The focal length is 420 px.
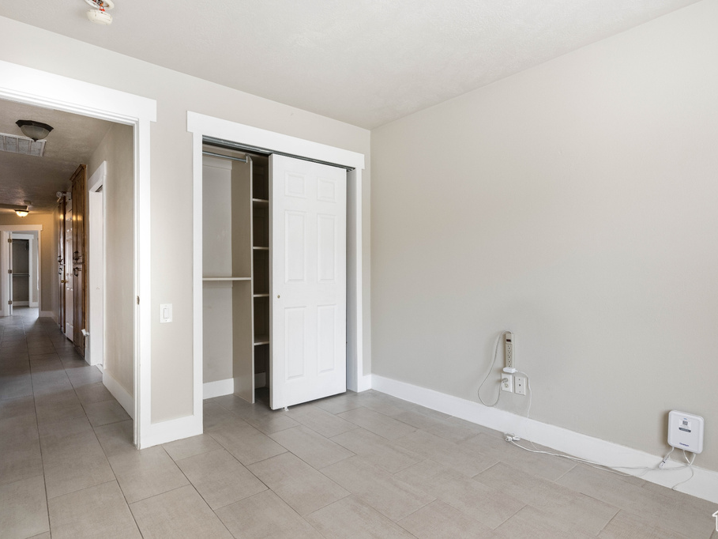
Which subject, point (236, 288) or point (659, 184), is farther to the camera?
point (236, 288)

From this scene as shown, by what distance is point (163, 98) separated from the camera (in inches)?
114

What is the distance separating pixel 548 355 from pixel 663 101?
165 centimetres

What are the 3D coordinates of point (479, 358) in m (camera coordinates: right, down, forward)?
(0.93, 0.69, 3.32)

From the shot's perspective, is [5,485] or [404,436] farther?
[404,436]

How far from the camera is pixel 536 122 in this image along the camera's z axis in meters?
2.98

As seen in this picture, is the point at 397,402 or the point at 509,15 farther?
the point at 397,402

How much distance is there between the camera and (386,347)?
4127 millimetres

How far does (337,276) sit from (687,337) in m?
2.60

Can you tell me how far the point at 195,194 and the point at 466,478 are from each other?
8.46 ft

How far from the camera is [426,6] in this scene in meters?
2.26

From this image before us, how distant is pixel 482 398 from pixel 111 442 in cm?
270

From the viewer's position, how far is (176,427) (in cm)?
292

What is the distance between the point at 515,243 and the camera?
3.10 meters

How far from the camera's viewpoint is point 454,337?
11.5ft

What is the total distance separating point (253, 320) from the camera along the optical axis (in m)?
3.71

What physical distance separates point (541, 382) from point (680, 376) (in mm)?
786

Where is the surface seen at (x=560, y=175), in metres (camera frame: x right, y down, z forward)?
(1.33, -0.63, 2.87)

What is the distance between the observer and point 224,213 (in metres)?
4.10

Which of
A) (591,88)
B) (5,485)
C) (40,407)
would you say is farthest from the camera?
(40,407)

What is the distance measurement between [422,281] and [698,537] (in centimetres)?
230

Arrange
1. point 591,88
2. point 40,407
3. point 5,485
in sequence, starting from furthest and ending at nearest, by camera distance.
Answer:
point 40,407 → point 591,88 → point 5,485

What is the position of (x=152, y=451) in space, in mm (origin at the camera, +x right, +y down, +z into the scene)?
(-1352, 1192, 2726)
